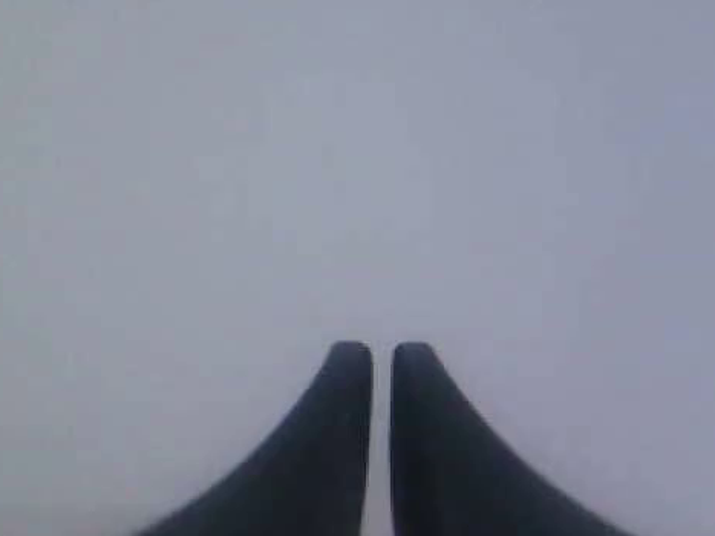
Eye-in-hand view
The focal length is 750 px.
1. how far point (x=167, y=484) from point (x=538, y=130)
A: 15 inches
B: 29 inches
A
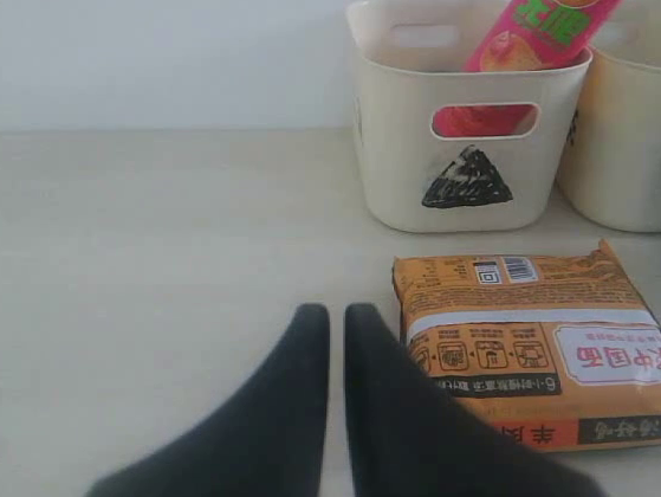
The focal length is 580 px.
2. how far point (x=467, y=36) from point (x=570, y=278)
A: 27 inches
B: 7 inches
C: 52 inches
D: 14 inches
D
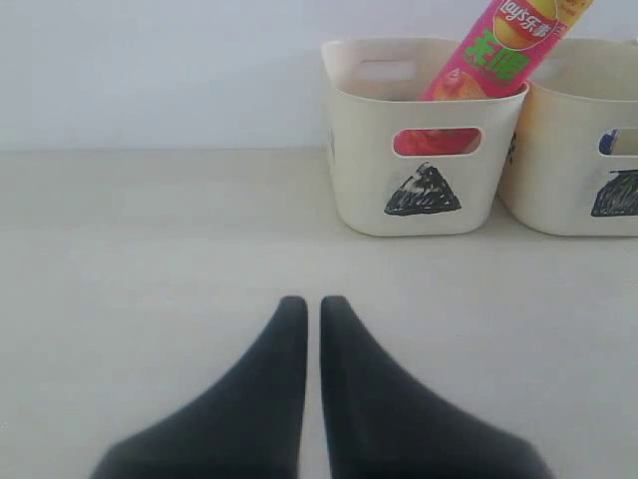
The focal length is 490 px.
3. how far point (x=616, y=202) from point (x=471, y=294)
A: 3 inches
B: 7 inches
C: 32 inches
D: 15 inches
B
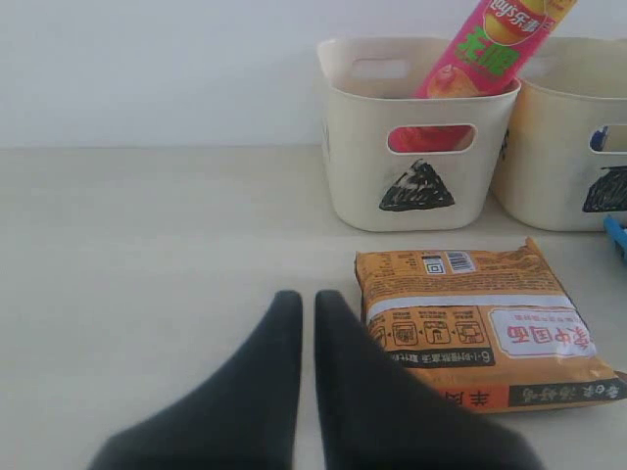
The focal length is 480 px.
4. how far point (x=458, y=438) from point (x=247, y=279)
A: 15 inches
B: 31 inches
A
